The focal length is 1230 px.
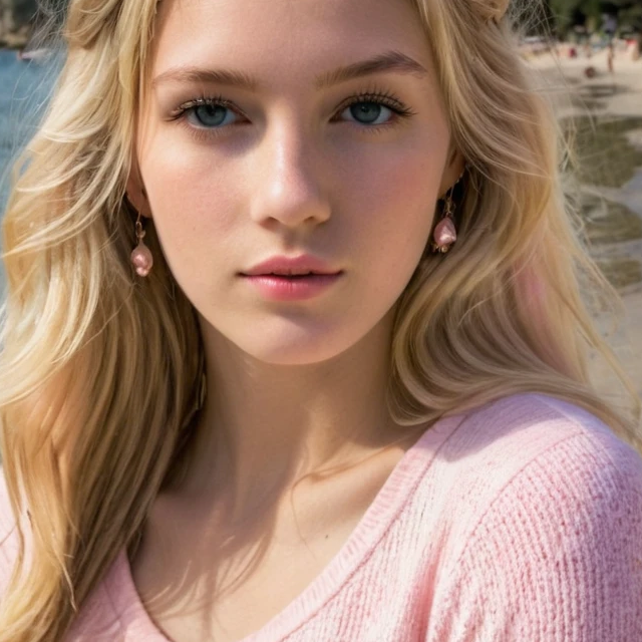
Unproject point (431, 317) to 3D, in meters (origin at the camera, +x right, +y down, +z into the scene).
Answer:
(0.19, -0.01, 2.15)

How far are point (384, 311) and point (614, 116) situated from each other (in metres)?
28.8

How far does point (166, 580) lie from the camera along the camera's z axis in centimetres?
219

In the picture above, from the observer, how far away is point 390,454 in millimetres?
2025

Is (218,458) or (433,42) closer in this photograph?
(433,42)

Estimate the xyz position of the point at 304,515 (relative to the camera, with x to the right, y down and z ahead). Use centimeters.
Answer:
(-3, 33, 210)

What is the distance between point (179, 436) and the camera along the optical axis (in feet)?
8.18

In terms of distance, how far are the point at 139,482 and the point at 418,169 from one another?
860 millimetres

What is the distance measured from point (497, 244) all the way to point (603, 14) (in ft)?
261

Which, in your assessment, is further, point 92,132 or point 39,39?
point 39,39

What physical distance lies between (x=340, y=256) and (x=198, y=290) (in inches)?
11.1

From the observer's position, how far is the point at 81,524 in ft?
7.62

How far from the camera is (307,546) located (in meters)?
2.04

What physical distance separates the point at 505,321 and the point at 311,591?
0.61 meters

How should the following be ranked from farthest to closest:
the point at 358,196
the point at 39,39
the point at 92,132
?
1. the point at 39,39
2. the point at 92,132
3. the point at 358,196

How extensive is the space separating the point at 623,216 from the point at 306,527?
481 inches

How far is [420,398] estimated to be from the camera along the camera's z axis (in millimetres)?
1993

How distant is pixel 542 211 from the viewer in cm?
220

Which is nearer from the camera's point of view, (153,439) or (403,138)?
(403,138)

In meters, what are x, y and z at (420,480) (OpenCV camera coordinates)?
(0.15, 0.24, 1.86)

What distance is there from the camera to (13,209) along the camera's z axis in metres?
2.41

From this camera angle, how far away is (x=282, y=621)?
1.85 meters

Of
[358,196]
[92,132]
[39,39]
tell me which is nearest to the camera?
[358,196]
